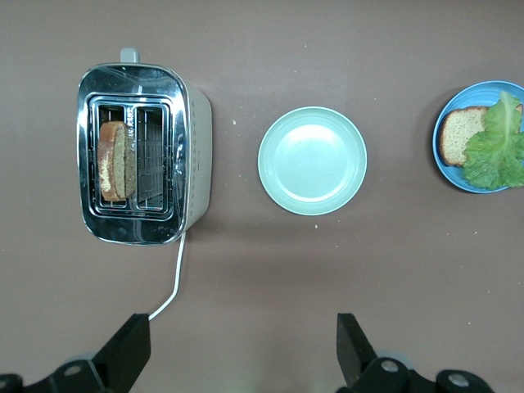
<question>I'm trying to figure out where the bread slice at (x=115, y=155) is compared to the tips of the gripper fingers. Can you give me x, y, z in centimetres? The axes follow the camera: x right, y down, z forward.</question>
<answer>[-17.4, -11.8, 22.7]</answer>
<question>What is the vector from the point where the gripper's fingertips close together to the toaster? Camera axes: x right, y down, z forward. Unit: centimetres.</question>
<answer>[-12.2, -17.8, 25.4]</answer>
